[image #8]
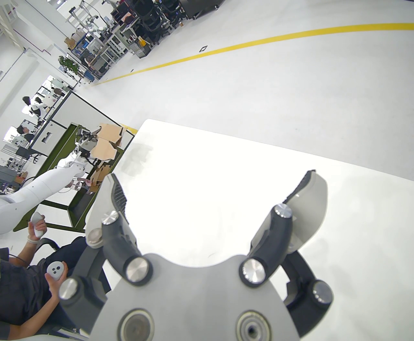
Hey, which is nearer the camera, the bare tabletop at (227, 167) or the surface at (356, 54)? It's the bare tabletop at (227, 167).
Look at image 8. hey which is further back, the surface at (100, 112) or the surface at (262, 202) The surface at (100, 112) is deeper.
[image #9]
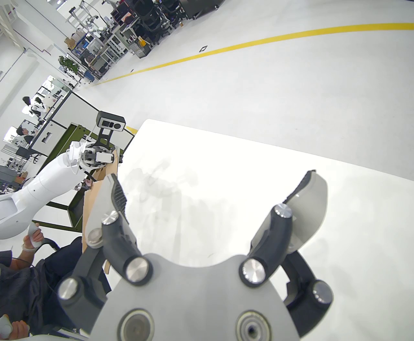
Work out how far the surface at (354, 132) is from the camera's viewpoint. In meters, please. I'd estimate 0.83 meters.
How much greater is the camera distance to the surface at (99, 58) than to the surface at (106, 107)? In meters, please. I'd say 1.14 meters.
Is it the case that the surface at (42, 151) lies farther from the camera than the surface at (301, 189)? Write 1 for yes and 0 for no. 1
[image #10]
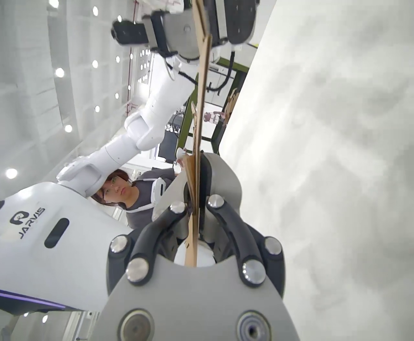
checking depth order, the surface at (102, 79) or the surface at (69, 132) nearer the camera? The surface at (69, 132) is closer.
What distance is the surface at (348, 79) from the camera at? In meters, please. Looks like 0.21 meters.
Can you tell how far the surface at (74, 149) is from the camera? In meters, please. Its depth is about 4.46 meters.
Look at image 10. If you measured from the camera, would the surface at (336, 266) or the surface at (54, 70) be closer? The surface at (336, 266) sits closer.
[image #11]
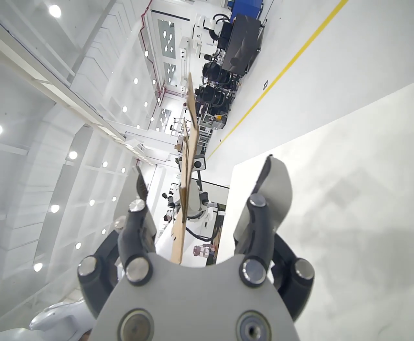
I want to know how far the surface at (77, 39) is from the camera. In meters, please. Its depth is about 3.54 meters.
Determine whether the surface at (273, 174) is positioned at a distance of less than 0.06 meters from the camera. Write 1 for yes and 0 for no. 0
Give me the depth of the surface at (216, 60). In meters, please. Somewhere near 3.84 meters.
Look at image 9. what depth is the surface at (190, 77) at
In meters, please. Around 2.15 meters.
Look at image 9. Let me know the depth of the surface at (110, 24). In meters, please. Somewhere near 3.98 meters.
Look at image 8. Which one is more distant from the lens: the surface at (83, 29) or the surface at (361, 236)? The surface at (83, 29), I'd say.
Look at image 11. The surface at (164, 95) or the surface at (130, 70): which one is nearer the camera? Should be the surface at (130, 70).
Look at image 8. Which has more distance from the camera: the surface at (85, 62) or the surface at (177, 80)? The surface at (85, 62), I'd say.
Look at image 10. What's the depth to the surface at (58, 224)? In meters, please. Roughly 0.32 meters.
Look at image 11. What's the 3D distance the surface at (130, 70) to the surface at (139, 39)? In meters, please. Roughly 1.20 meters.
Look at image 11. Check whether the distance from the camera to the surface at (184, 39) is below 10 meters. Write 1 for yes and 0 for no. 1
